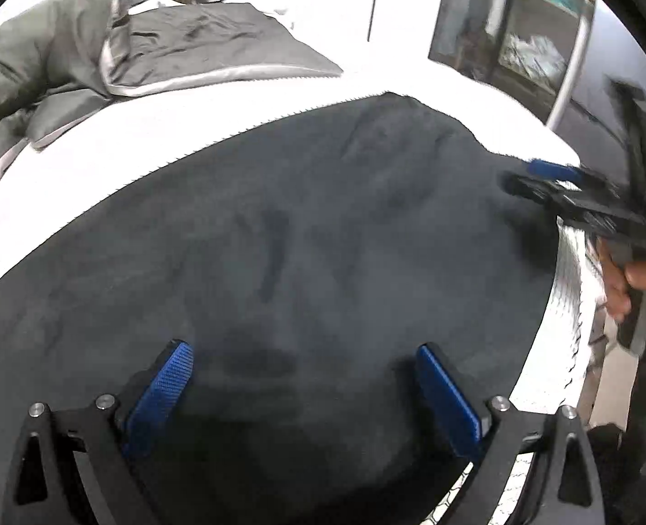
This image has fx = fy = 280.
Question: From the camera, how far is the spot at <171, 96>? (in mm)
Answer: around 352 millimeters

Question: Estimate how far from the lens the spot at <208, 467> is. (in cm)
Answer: around 9.3 centimeters

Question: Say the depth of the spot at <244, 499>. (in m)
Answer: around 0.087 meters

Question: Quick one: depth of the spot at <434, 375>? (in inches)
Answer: around 3.9 inches

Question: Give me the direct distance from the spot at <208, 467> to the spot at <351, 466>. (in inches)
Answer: around 2.5 inches

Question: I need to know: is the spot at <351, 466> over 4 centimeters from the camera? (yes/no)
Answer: yes

